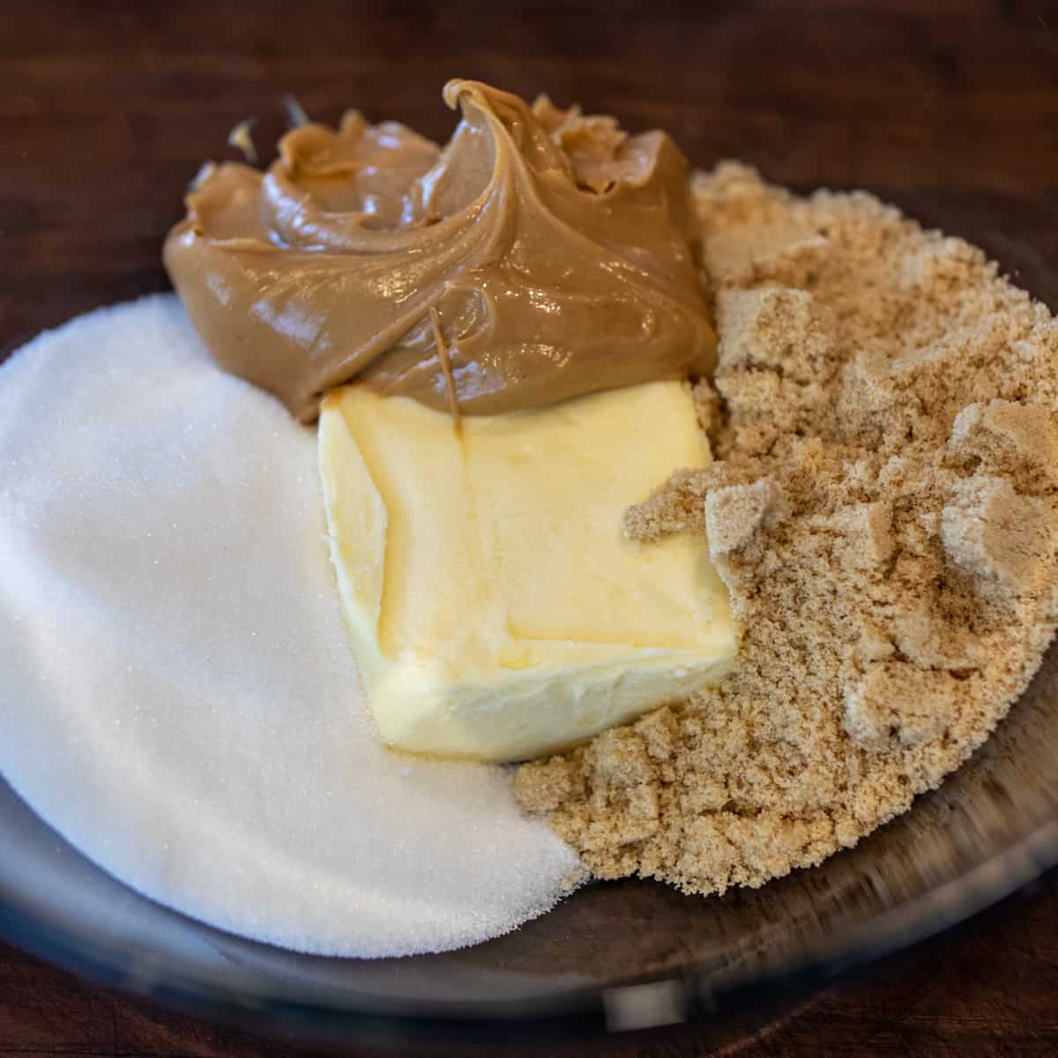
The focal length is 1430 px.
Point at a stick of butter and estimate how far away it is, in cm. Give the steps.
Position in the image: (517, 569)
Edge pixels: (326, 496), (735, 649)
Size in the image = √((735 − 326)² + (649 − 496)²) = 437 px
Real size ≈ 7.0 cm
Depth = focal length × real size ÷ size in the image = 1430 × 7.0 ÷ 437 = 22.9 cm
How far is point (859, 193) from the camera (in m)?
0.291
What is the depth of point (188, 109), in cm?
30.0
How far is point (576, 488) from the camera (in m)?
0.234
